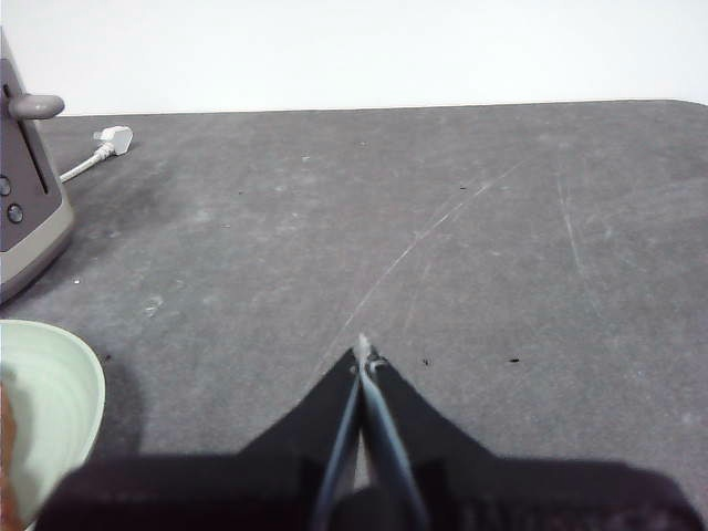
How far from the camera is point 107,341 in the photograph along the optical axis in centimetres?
33.0

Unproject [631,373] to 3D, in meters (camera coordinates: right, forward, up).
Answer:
(0.156, 0.291, -0.064)

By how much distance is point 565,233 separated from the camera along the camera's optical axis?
426 mm

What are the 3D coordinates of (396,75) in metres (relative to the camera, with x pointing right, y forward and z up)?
(0.050, 0.736, 0.277)

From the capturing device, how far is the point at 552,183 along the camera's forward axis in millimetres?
510

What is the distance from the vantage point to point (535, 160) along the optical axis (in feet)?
1.838

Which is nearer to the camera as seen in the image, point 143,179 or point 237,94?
point 143,179

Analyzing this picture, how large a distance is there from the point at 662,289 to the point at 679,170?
0.235 m

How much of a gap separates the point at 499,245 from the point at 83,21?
67.8 cm

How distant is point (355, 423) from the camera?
0.113 meters

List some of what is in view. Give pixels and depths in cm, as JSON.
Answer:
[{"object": "plug", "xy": [112, 143], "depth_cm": 61.2}]

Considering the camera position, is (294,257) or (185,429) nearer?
(185,429)

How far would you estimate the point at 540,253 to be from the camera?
1.312 ft

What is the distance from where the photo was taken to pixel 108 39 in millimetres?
724

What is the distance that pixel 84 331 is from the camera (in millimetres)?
339

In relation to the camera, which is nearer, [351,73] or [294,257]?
[294,257]

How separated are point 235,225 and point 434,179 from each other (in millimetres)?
213

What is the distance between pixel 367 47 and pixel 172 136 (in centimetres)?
30.1
